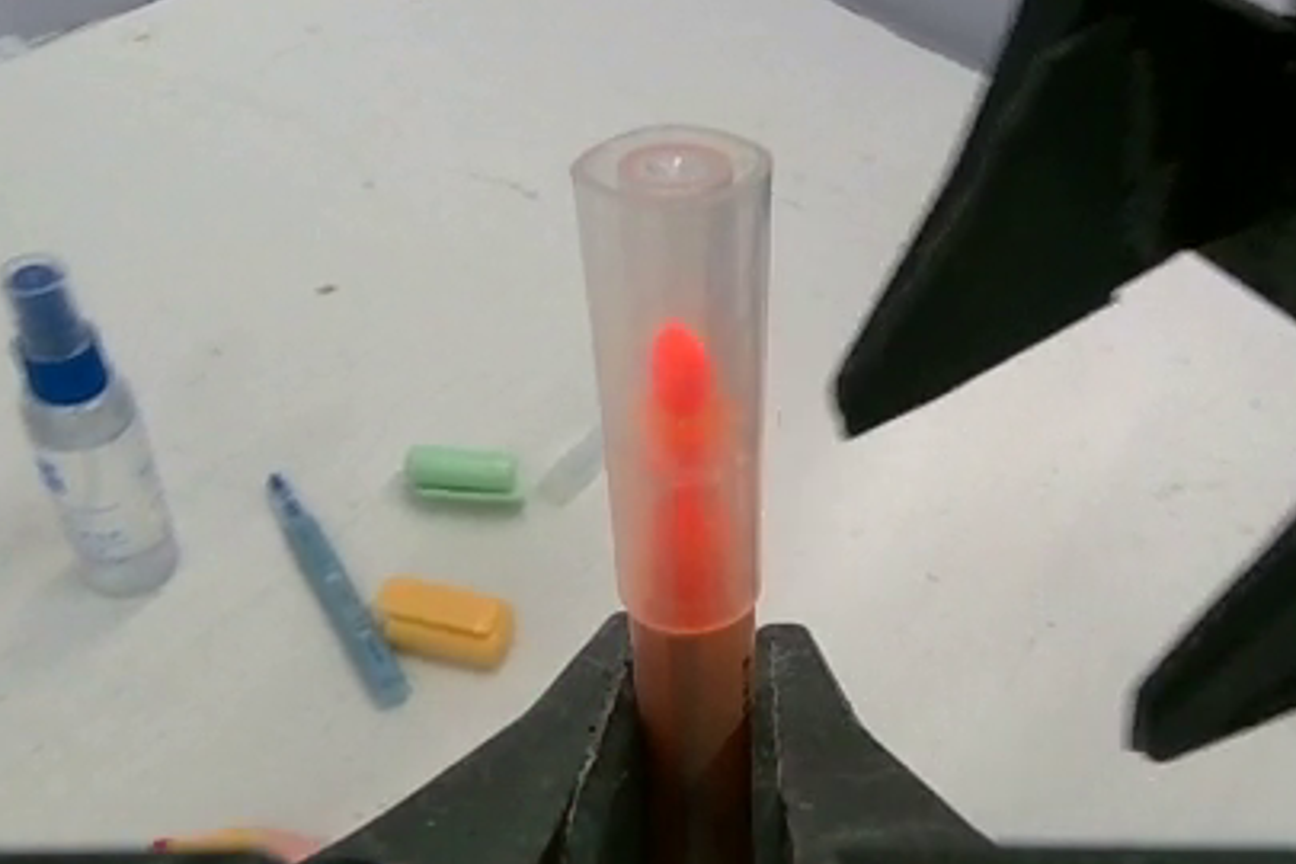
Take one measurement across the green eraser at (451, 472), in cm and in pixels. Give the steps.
Physical span ≈ 4.1 cm
Edge pixels: (404, 472), (516, 472)
Apparent span = 516 - 404 = 112 px
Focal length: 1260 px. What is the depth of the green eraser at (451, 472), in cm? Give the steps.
Depth = focal length · physical span / apparent span = 1260 · 4.1 / 112 = 46.1 cm
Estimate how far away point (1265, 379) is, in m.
0.606
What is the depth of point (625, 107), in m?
0.653
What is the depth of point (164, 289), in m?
0.516
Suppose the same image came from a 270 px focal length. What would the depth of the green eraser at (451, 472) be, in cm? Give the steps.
Depth = focal length · physical span / apparent span = 270 · 4.1 / 112 = 9.9 cm
